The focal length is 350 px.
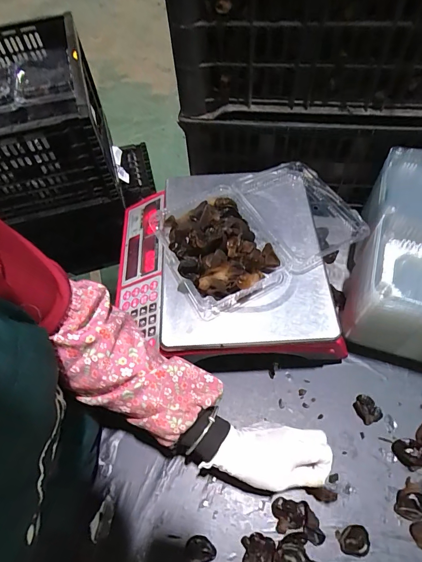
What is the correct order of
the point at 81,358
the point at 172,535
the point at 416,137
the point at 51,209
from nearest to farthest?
the point at 81,358, the point at 172,535, the point at 416,137, the point at 51,209

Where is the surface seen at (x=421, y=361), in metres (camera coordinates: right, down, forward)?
(0.284, 0.109, 0.476)

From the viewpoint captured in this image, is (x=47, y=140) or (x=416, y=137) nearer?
(x=416, y=137)

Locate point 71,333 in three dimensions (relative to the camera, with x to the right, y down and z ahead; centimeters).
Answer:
(-13.4, 5.1, 34.0)

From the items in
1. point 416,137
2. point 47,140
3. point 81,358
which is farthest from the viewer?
point 47,140

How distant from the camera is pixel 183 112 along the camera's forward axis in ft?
1.806

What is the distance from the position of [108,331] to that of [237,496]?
0.267 m

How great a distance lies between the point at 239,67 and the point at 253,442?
0.484 metres

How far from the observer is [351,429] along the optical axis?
471 millimetres

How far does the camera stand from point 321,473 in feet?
1.323

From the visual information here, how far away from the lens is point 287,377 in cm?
51.2

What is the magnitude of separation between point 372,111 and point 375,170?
10.0 cm

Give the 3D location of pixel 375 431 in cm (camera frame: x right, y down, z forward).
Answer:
(21.8, 20.0, 46.9)

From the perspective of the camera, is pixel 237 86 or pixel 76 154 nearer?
pixel 237 86

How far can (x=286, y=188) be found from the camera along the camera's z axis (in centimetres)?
56.2

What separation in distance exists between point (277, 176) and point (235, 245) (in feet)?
0.623

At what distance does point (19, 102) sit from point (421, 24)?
726 millimetres

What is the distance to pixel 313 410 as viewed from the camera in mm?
487

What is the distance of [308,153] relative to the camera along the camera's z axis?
0.571 m

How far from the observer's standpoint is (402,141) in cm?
51.3

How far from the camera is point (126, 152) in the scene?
1091mm

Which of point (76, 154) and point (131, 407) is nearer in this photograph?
point (131, 407)

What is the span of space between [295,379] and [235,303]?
15.5 centimetres
